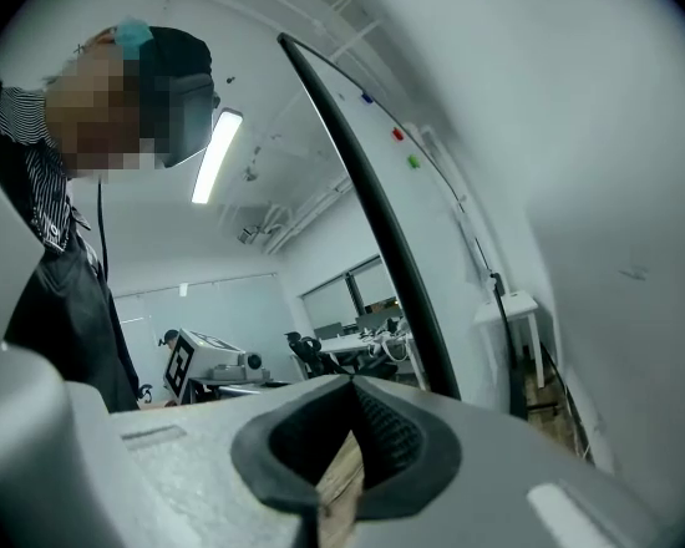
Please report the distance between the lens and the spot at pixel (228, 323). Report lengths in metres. 2.80
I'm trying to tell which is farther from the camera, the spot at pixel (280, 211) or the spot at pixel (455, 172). spot at pixel (280, 211)
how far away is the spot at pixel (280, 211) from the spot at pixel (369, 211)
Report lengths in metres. 3.28
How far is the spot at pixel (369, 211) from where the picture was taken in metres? 0.14
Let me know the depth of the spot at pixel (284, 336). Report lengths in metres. 3.34
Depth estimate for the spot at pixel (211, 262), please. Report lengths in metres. 2.93
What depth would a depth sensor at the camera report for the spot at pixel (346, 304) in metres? 3.08
